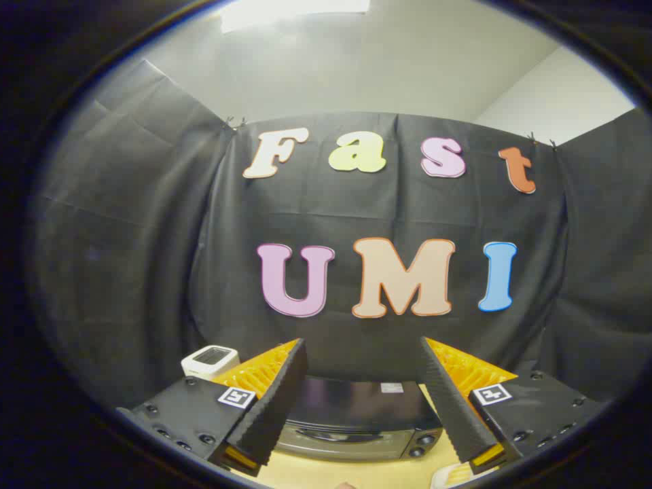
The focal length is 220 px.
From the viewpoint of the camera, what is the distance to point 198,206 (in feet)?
3.041

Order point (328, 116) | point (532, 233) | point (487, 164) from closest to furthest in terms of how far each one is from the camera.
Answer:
point (532, 233)
point (487, 164)
point (328, 116)

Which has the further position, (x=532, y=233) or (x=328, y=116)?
(x=328, y=116)

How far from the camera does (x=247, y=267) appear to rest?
2.851 ft

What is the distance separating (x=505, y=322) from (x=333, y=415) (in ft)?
2.493

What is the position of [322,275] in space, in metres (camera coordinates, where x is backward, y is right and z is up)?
(-0.791, -0.015, -0.126)

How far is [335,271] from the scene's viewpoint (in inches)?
30.84

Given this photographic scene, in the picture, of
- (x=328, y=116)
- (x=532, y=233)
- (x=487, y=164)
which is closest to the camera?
(x=532, y=233)

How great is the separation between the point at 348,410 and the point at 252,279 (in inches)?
25.99

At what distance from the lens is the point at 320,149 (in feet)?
2.957

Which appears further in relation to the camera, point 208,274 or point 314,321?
point 208,274

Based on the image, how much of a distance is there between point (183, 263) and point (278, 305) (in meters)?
0.510

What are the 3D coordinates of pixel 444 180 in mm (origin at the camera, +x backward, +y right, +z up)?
(-756, 456, 301)

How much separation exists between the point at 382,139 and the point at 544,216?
84.9 cm

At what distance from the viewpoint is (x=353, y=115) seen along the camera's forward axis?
3.005 ft

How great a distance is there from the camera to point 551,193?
62.3 cm

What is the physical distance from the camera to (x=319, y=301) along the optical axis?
0.780 metres

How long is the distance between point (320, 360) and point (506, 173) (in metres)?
1.209

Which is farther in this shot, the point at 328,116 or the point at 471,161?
the point at 328,116

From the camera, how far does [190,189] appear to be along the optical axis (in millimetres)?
885

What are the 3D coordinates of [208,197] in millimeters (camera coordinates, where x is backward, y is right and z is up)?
(-971, -593, 263)

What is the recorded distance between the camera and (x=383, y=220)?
77.6 cm

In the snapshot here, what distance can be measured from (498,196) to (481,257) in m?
0.316
